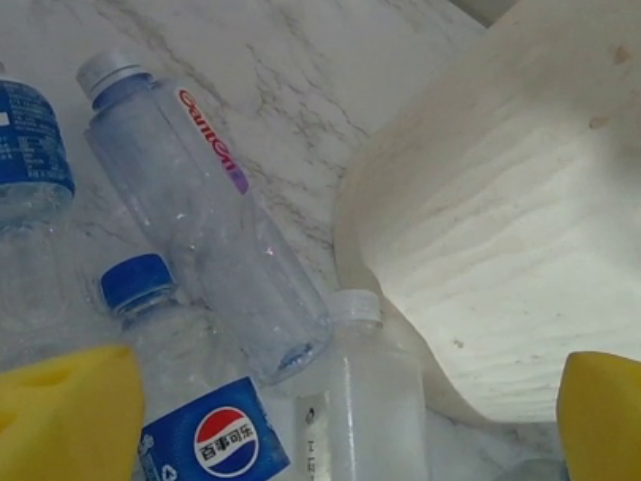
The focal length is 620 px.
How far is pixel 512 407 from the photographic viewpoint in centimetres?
34.4

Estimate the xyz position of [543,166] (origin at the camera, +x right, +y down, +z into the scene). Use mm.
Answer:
(90, -30, 244)

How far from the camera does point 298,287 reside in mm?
313

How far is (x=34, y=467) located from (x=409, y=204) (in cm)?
26.8

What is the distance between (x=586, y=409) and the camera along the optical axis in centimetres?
8.6

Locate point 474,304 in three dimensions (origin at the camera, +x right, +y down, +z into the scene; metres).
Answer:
(0.074, 0.031, 0.299)

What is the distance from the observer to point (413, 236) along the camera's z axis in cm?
32.1

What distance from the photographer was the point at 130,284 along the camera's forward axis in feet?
0.93

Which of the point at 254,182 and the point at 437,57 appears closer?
the point at 254,182

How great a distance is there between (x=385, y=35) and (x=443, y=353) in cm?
27.3

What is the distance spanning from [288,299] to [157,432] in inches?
3.43

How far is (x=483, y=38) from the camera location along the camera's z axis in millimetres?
312

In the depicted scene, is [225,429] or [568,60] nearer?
[568,60]

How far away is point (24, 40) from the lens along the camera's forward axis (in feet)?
1.07

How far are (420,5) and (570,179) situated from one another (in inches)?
13.64

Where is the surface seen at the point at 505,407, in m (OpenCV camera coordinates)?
(0.103, 0.092, 0.347)

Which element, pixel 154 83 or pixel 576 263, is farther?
pixel 154 83

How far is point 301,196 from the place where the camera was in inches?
15.32

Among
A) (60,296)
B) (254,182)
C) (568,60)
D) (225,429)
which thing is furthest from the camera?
(254,182)

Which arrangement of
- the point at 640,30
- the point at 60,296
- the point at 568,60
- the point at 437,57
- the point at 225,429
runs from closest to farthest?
the point at 640,30
the point at 568,60
the point at 225,429
the point at 60,296
the point at 437,57

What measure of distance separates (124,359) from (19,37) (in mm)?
294

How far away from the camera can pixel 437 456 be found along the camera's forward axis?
0.38m

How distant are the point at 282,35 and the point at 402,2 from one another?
5.68 inches
